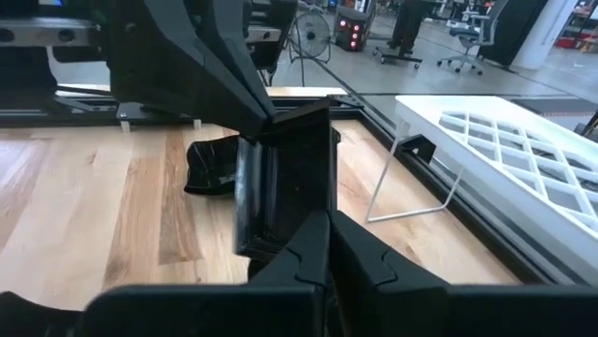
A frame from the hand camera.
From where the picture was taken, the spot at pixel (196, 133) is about 0.487 metres away.
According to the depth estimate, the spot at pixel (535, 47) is 4.473 metres from the camera.
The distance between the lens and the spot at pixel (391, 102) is 3.178 metres.
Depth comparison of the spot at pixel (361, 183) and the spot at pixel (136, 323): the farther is the spot at pixel (361, 183).
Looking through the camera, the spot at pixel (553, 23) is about 4.286 metres away.
